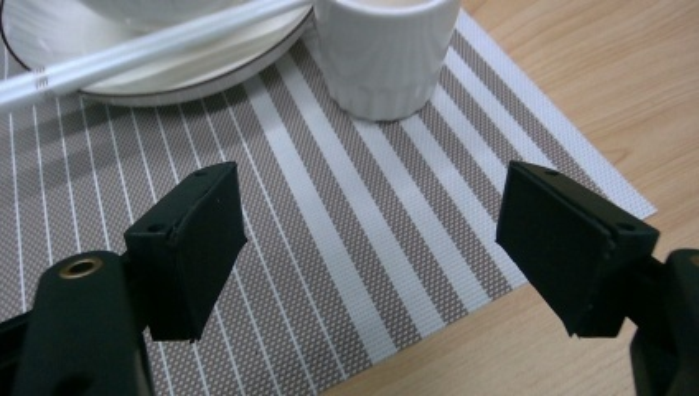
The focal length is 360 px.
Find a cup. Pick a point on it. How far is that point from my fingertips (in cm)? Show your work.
Where the fingertips would meet: at (365, 182), depth ≈ 10.8 cm
Cup: at (384, 37), depth ≈ 14.2 cm
Forward = object depth - fingertip depth = 14.2 - 10.8 = 3.4 cm
Right of the fingertips ≈ 0.9 cm
Down from the fingertips ≈ -6.0 cm
Distance = sqrt(forward^2 + right^2 + down^2) = sqrt(3.4^2 + 0.9^2 + (-6.0)^2) = 7.0 cm
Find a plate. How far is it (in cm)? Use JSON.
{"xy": [55, 30], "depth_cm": 20.4}
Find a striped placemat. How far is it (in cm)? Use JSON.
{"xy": [371, 261], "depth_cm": 16.1}
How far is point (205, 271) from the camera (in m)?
0.083
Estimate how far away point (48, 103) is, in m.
0.207
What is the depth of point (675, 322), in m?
0.060
